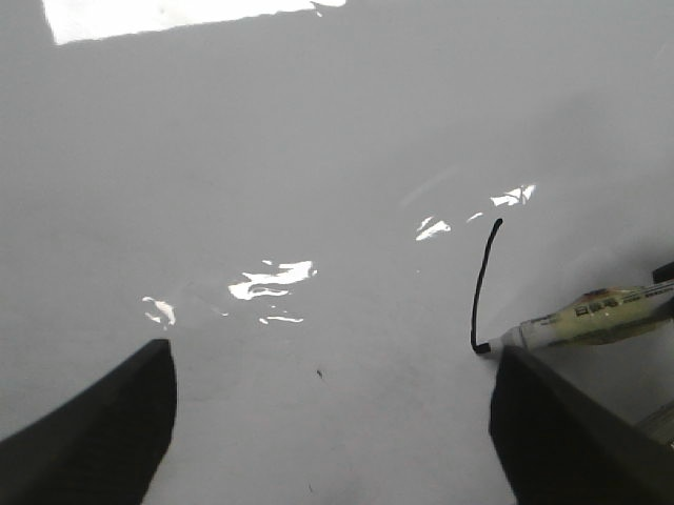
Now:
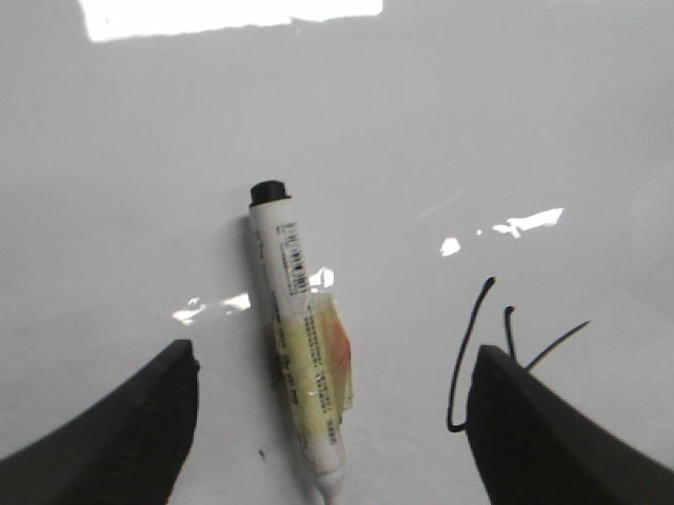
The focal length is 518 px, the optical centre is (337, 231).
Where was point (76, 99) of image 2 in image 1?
[148, 74]
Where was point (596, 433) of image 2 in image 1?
on the gripper
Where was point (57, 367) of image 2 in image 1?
[149, 303]
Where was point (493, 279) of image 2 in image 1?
[500, 220]
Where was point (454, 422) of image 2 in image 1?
[477, 342]
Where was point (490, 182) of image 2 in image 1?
[493, 137]
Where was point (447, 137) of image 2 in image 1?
[455, 98]
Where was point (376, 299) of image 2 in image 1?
[405, 240]
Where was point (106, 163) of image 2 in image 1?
[176, 129]
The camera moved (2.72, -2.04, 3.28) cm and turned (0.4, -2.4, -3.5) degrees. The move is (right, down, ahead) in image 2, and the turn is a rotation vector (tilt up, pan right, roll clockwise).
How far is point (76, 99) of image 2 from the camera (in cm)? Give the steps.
Same point in image 1: (148, 74)
Lens distortion: small
Without the rotation = (148, 74) rotated by (-0.4, 2.4, 3.5) degrees = (182, 70)
Parallax in x = 182 − 76 = 106 px
Pixels from centre = 182 − 337 = -155 px
Depth = (focal length × move right − pixels from centre × move ahead) / parallax = (518 × 2.72 − (-155) × 3.28) / 106 = (1408.96 − (-508.4)) / 106 = 1917.36 / 106 = 18.1 cm
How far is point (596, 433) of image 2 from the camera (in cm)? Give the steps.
Same point in image 1: it moves with the camera, so can't triangulate
Estimated depth ≈ 8.1 cm
